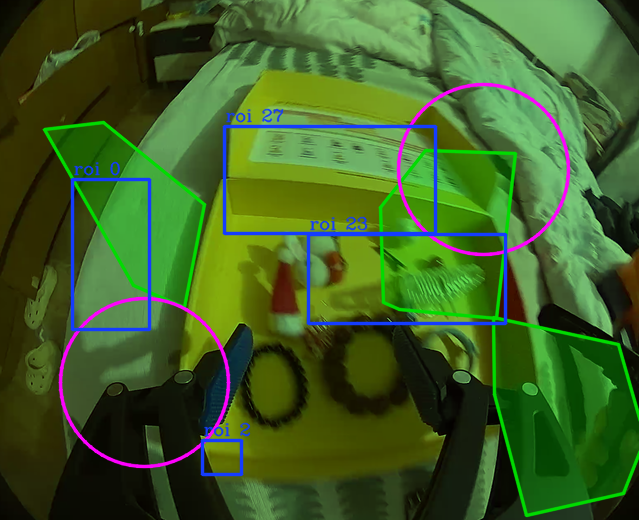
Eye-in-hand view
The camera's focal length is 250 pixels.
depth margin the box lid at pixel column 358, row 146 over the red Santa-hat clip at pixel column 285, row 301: 10 centimeters
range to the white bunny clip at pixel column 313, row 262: 22 centimeters
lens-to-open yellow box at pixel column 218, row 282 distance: 22 centimeters
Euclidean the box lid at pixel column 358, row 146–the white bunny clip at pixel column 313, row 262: 18 centimeters
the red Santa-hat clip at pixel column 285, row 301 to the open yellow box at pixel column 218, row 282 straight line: 7 centimeters
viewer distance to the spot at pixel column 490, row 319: 26 centimeters
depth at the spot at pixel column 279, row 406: 18 centimeters
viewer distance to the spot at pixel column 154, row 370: 17 centimeters
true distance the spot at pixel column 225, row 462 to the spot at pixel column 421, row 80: 91 centimeters
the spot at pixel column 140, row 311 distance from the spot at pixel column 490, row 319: 39 centimeters
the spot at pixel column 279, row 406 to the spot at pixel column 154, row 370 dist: 11 centimeters
